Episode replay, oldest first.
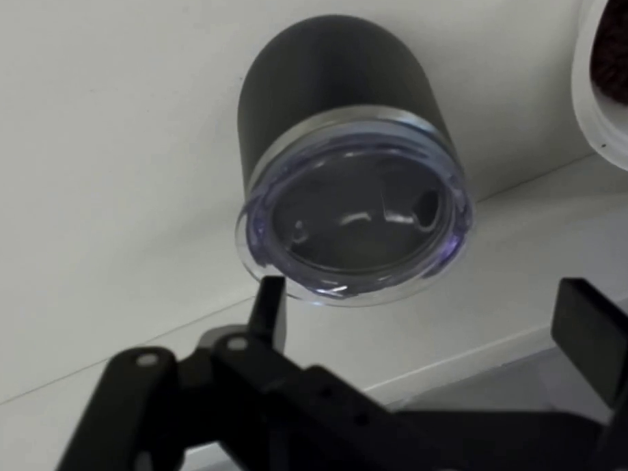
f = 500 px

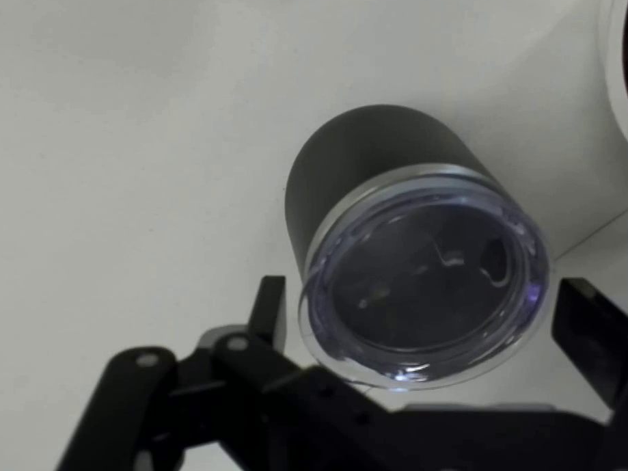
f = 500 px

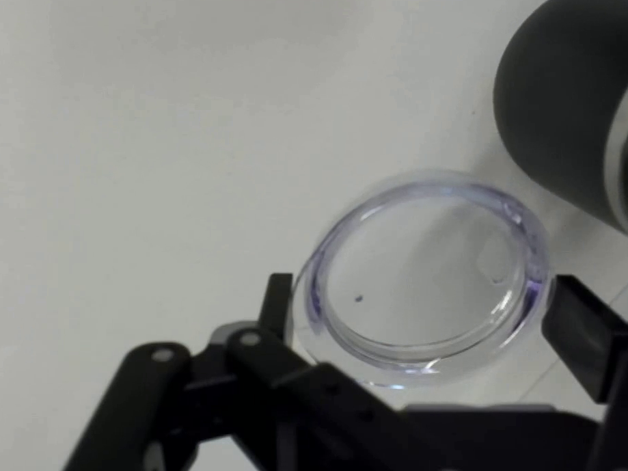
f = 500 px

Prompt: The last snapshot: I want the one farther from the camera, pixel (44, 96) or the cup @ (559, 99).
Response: pixel (44, 96)

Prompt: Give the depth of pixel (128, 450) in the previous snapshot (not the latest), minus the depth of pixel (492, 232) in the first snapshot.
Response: -23.6 centimetres

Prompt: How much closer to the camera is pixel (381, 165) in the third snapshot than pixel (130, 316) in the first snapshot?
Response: 11.5 centimetres

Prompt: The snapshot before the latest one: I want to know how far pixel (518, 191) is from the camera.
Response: 28.0 centimetres

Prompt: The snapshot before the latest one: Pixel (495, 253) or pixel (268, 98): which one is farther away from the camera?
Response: pixel (268, 98)

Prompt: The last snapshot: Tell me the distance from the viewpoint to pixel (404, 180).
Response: 24.9 centimetres

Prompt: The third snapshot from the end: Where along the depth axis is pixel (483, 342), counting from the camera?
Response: 27.2 centimetres

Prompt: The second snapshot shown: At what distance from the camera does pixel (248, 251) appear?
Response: 28.2 centimetres

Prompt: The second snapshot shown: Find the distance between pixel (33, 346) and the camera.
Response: 29.7 centimetres

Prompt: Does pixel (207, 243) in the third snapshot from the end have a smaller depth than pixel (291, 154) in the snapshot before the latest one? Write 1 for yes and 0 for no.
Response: 0

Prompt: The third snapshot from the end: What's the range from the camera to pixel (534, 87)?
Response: 27.5 centimetres

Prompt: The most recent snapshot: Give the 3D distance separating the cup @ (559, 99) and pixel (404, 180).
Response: 8.6 centimetres

